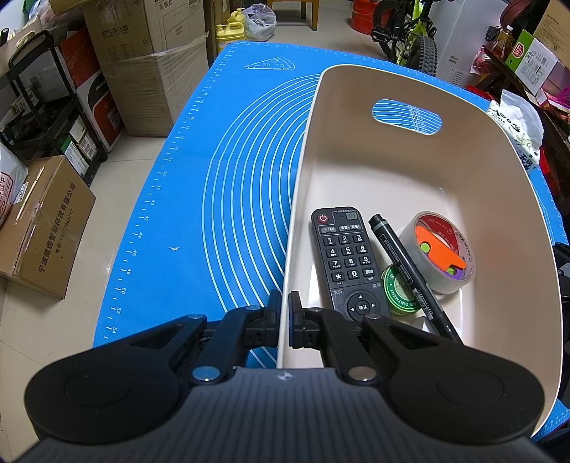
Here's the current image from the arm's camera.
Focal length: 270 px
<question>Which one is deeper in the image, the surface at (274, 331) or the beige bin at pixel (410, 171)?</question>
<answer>beige bin at pixel (410, 171)</answer>
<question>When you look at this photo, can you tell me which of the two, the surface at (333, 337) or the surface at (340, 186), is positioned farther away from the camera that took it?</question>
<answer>surface at (340, 186)</answer>
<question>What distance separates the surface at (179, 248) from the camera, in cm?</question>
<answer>23.8</answer>
